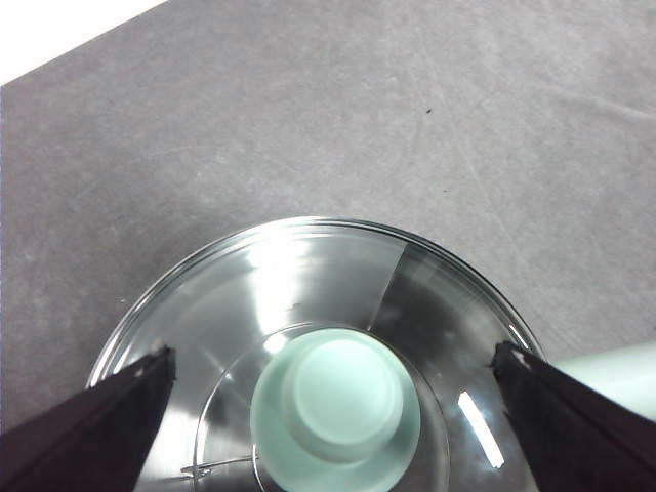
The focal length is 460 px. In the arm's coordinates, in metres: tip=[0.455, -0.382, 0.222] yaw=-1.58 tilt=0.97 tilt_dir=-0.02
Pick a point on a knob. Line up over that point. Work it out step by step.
Knob: pixel (337, 394)
Spot straight below the gripper: (339, 358)
Error right in the picture ~ -0.001 m
Error up in the picture ~ -0.011 m
Picture right, in the arm's axes = (cos(yaw), sin(yaw)) = (cos(-1.58), sin(-1.58)) = (-0.009, -1.000)
Picture up, in the arm's axes = (-sin(yaw), cos(yaw)) = (1.000, -0.009)
Move = error right * picture right + error up * picture up = -0.001 * (-0.009, -1.000) + (-0.011) * (1.000, -0.009) = (-0.011, 0.001) m
Target = tip + move = (0.455, -0.382) + (-0.011, 0.001) = (0.444, -0.381) m
Length of the move = sqrt((-0.011)**2 + 0.001**2) = 0.011 m
Lined up before moving (within 0.02 m)? 0.011 < 0.02, so yes
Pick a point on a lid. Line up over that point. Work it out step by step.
Lid: pixel (309, 309)
Spot straight below the gripper: (339, 358)
Error right in the picture ~ -0.012 m
Error up in the picture ~ 0.051 m
Picture right, in the arm's axes = (cos(yaw), sin(yaw)) = (cos(-1.58), sin(-1.58)) = (-0.009, -1.000)
Picture up, in the arm's axes = (-sin(yaw), cos(yaw)) = (1.000, -0.009)
Move = error right * picture right + error up * picture up = -0.012 * (-0.009, -1.000) + 0.051 * (1.000, -0.009) = (0.051, 0.012) m
Target = tip + move = (0.455, -0.382) + (0.051, 0.012) = (0.506, -0.370) m
Length of the move = sqrt(0.051**2 + 0.012**2) = 0.052 m
Lined up before moving (within 0.02 m)? 0.052 >= 0.02, so no
